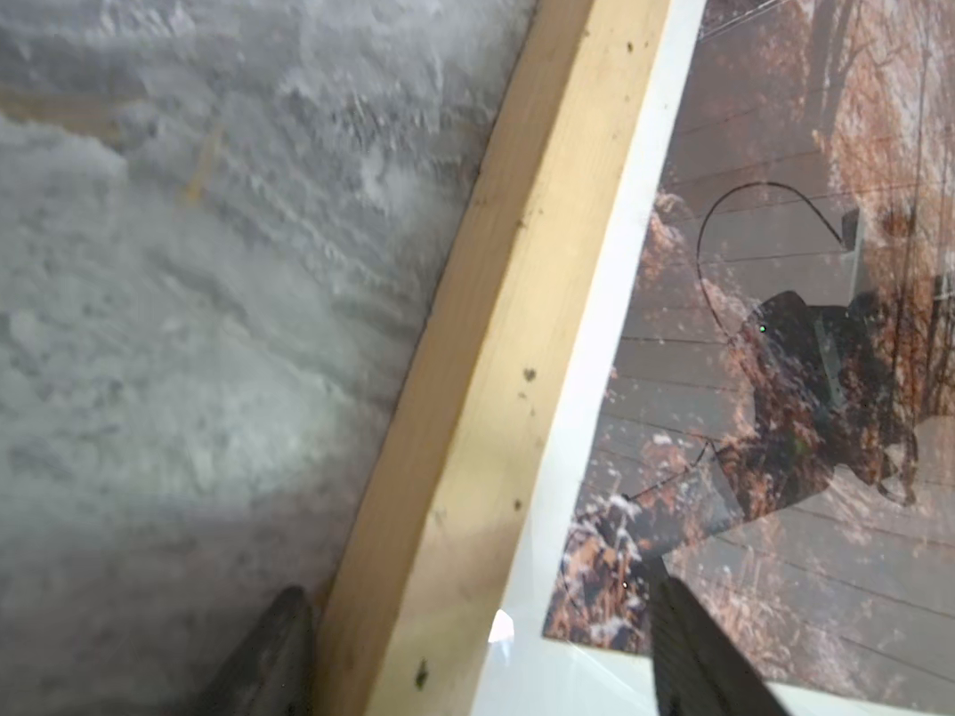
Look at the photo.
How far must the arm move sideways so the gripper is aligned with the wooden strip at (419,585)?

Left: 9 millimetres

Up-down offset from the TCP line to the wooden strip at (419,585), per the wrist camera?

Up: 8 millimetres

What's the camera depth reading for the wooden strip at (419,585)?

Approx. 91 millimetres

